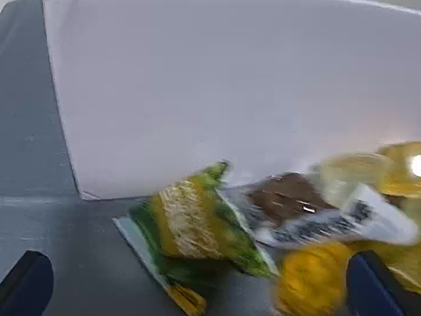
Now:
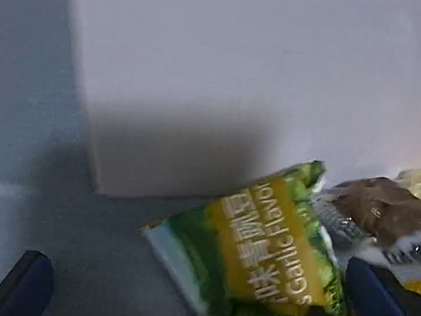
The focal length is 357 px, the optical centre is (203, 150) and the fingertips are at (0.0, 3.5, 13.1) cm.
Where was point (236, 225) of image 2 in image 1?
[168, 208]
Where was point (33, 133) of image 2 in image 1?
[33, 159]
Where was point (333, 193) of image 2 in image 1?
[251, 187]
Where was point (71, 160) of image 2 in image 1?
[63, 176]
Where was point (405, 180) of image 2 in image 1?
[312, 173]
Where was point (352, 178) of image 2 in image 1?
[268, 176]
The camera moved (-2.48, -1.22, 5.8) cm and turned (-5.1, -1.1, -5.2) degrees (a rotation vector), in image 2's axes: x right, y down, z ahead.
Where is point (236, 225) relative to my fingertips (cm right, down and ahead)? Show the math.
In image 1: (168, 208)
Lens distortion: small
Without the rotation = (168, 208) rotated by (5.1, 1.1, 5.2) degrees = (172, 173)
Parallax in x = 172 - 236 = -64 px
Pixels from centre = 172 - 203 = -31 px
Depth = (focal length * move right - pixels from centre * move ahead) / parallax = (357 * (-2.48) - (-31) * 5.8) / (-64) = (-885.36 - (-179.8)) / (-64) = -705.56 / (-64) = 11.0 cm
Right of the camera = (x - centre x) * depth / focal length = (236 - 203) * 11.0 / 357 = 1.0 cm
Down from the camera = (y - centre y) * depth / focal length = (225 - 150) * 11.0 / 357 = 2.3 cm
From the fingertips = (right, down, depth) - fingertips = (1.0, 2.3, 11.0) - (0.0, 3.5, 13.1) = (1.0, -1.2, -2.1) cm
Between the fingers? maybe
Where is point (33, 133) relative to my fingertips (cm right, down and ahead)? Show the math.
In image 1: (33, 159)
Lens distortion: too large to triangulate
Depth by eye: about 14.5 cm
Right of the camera: about -7.5 cm
Down from the camera: about -0.8 cm
From the fingertips = (right, down, depth) - fingertips = (-7.5, -0.8, 14.5) - (0.0, 3.5, 13.1) = (-7.5, -4.3, 1.4) cm
Between the fingers? no
